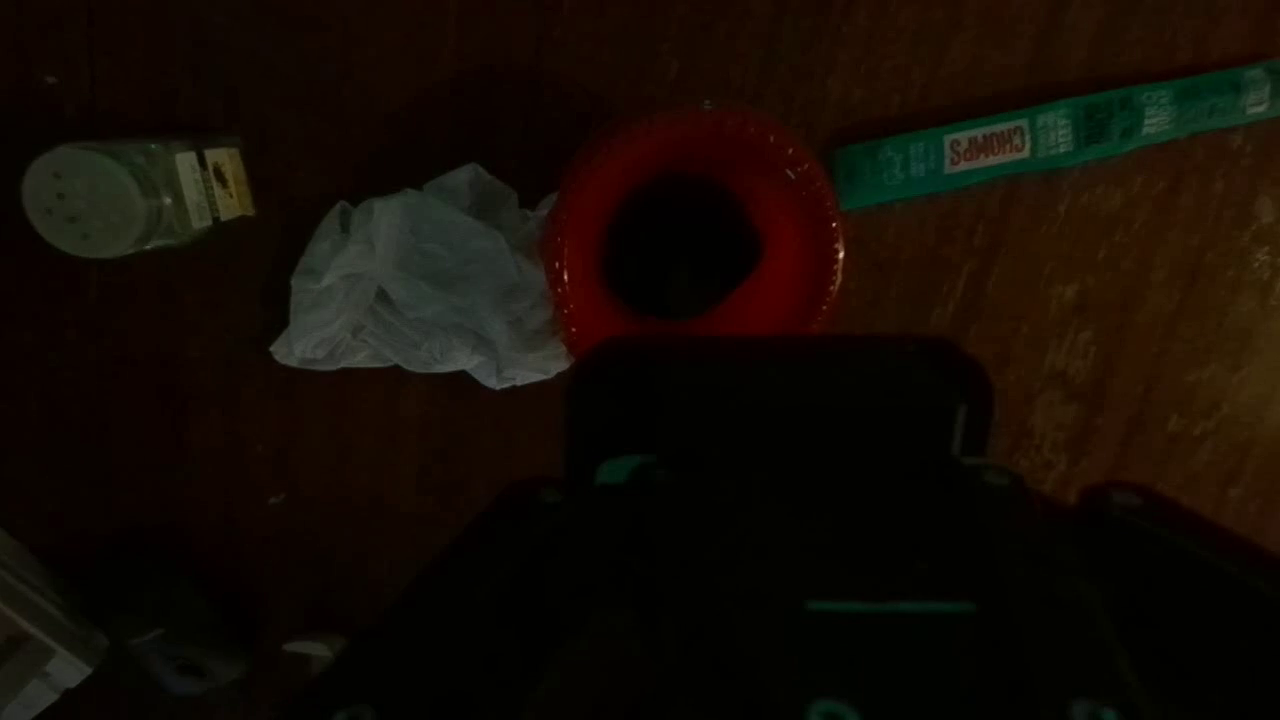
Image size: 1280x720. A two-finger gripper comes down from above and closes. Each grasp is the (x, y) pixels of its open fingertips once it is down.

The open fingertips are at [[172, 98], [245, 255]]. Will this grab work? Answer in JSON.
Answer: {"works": false, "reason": "slips"}

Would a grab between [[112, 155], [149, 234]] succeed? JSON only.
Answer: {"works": false, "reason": "too_narrow"}

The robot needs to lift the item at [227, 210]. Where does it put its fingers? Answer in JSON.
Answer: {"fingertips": [[96, 112], [164, 272]]}

